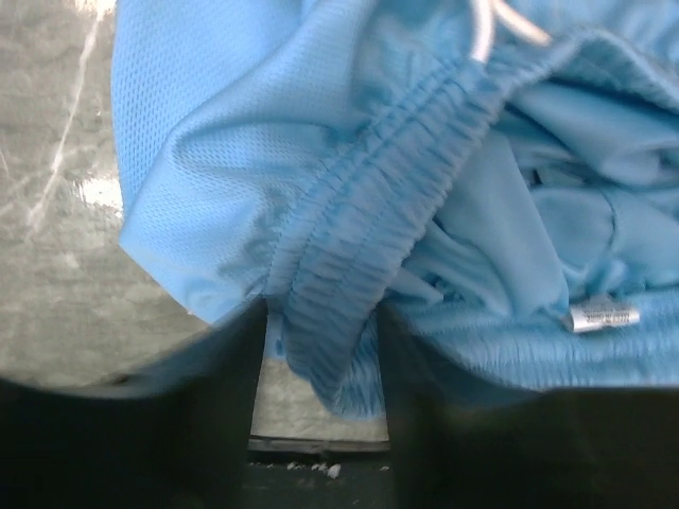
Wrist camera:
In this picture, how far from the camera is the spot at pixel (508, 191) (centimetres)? ~15.6 cm
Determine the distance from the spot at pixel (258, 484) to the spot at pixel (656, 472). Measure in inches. ~10.8 in
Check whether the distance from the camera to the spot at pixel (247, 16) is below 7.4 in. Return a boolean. true
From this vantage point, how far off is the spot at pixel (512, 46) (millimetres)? ~133 mm
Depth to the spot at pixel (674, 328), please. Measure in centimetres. ~20.3 cm
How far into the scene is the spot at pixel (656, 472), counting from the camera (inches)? ~1.1 in
